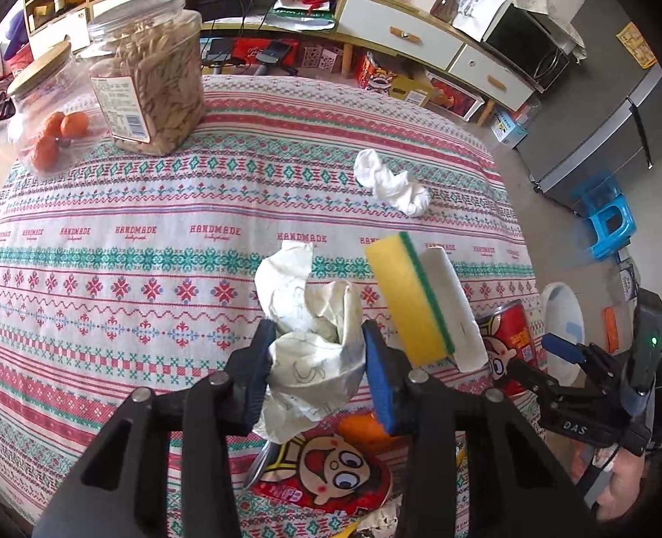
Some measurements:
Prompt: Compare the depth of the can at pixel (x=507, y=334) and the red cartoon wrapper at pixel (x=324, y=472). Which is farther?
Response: The can

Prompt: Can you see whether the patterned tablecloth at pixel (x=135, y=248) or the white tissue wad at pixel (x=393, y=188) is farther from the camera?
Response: The white tissue wad

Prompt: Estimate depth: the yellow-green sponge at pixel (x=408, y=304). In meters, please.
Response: ~0.153 m

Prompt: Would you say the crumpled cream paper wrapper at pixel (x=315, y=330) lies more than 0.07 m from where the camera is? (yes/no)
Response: Yes

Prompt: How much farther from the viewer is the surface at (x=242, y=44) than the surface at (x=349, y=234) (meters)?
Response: ~0.395 m

